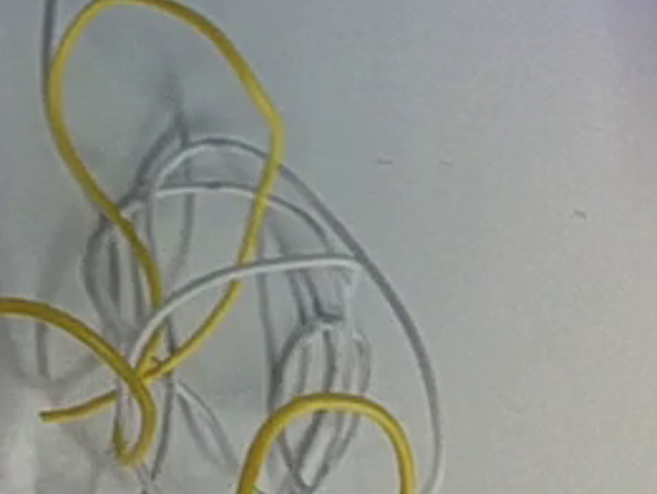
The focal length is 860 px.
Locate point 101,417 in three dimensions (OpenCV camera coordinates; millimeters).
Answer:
(-41, 32, 151)

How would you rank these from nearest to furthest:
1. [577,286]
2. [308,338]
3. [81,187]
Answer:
[81,187] → [308,338] → [577,286]

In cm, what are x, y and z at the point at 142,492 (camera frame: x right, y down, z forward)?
(-3.4, 4.7, 15.6)

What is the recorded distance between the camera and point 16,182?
140 millimetres

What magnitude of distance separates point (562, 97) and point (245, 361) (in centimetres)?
11.7

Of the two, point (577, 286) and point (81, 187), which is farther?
point (577, 286)

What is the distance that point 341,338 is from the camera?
0.597 ft

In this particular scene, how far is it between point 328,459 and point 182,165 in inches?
2.77

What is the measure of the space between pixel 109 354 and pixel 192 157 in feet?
0.133

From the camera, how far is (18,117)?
0.459 ft

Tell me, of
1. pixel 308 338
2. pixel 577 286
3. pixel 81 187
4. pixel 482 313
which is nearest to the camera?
pixel 81 187

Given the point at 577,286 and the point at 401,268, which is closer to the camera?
the point at 401,268

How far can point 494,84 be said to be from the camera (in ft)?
0.687

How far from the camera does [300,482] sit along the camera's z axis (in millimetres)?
176

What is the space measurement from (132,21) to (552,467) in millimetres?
161

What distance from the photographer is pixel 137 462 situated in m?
0.155

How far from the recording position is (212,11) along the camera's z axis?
162mm

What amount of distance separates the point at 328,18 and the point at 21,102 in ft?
0.230

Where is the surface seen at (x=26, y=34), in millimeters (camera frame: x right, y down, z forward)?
(-53, -37, 140)

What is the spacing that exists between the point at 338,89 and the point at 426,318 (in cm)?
5.6

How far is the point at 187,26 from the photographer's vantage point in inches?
6.25

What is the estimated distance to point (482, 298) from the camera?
20.8cm
